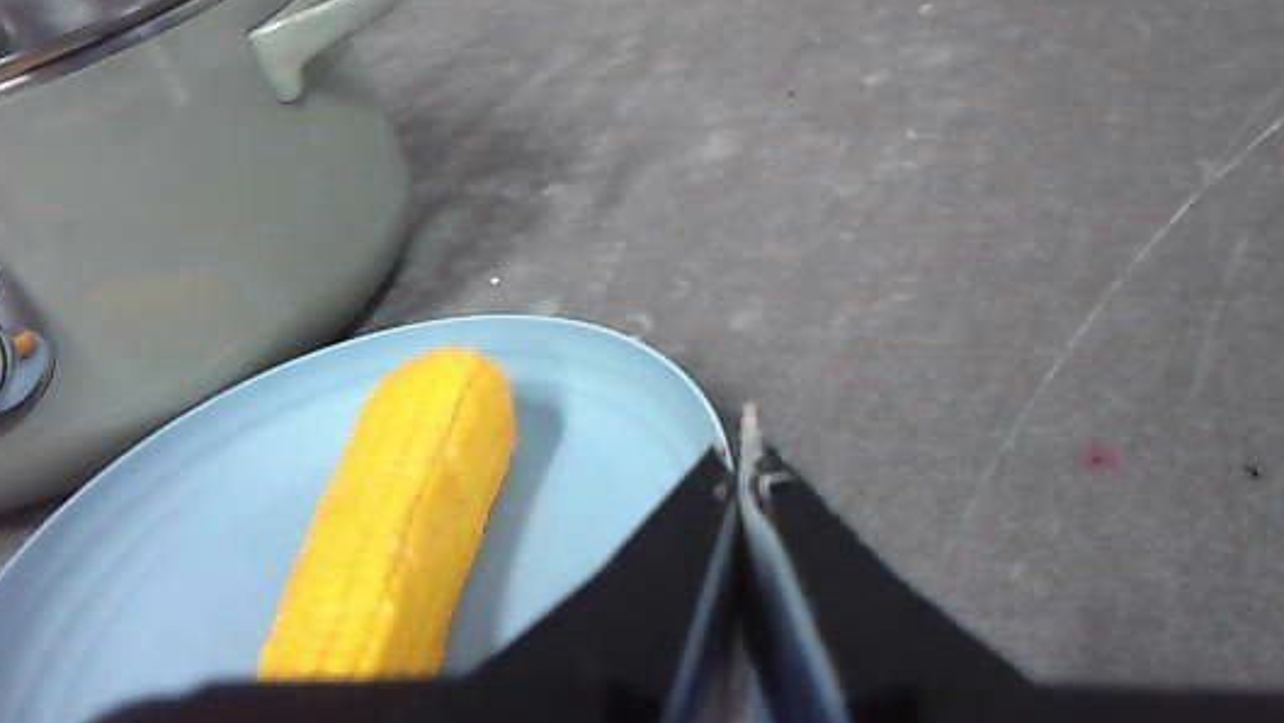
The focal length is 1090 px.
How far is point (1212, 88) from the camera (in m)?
0.444
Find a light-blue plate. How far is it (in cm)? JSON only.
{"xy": [144, 590], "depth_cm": 30.7}
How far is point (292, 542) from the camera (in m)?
0.316
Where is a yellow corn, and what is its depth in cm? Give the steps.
Position in the image: (396, 530)
Edge pixels: (320, 498), (477, 551)
Size in pixels = √((477 − 320)² + (551 − 498)²) = 166 px
Physical size ≈ 4.1 cm
Distance = focal length × physical size ÷ size in pixels = 1090 × 4.1 ÷ 166 = 26.9 cm
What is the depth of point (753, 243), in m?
0.415
